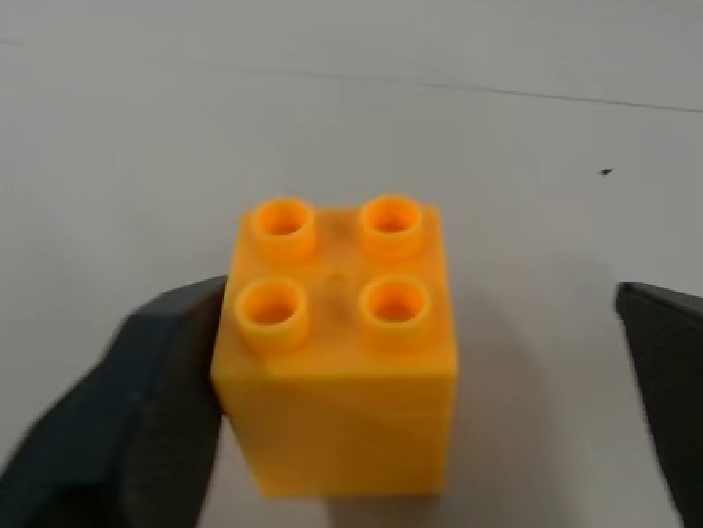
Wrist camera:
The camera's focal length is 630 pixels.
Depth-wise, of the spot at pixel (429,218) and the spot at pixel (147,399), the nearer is the spot at pixel (147,399).
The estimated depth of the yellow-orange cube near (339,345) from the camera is 7.9 centimeters.
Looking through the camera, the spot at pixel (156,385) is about 6.9 centimeters away.
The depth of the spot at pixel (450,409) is 8.2 centimeters.
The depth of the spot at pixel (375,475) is 9.6 centimeters.
